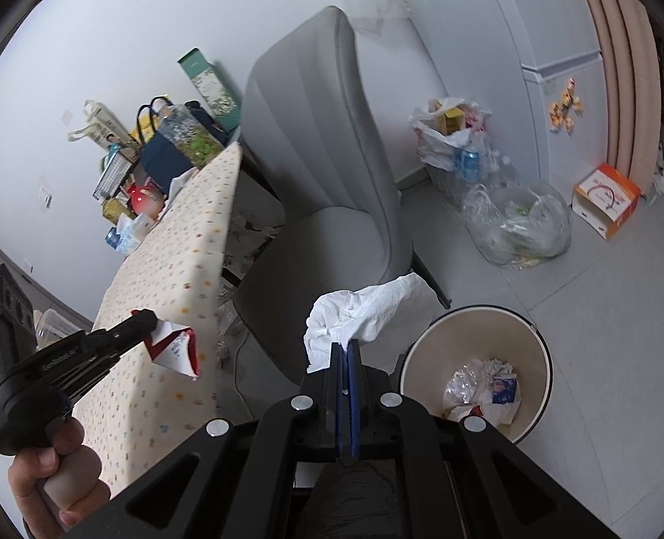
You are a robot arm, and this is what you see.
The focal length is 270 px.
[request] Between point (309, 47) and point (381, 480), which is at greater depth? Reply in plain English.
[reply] My answer is point (309, 47).
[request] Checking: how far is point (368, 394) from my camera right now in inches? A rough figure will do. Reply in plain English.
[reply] Approximately 3 inches.
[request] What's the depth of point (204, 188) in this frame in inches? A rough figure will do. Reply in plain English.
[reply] Roughly 18 inches from the viewpoint.
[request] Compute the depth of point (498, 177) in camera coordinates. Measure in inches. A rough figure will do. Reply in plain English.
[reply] Approximately 31 inches.
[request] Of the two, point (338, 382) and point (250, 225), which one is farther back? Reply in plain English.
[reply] It's point (250, 225).
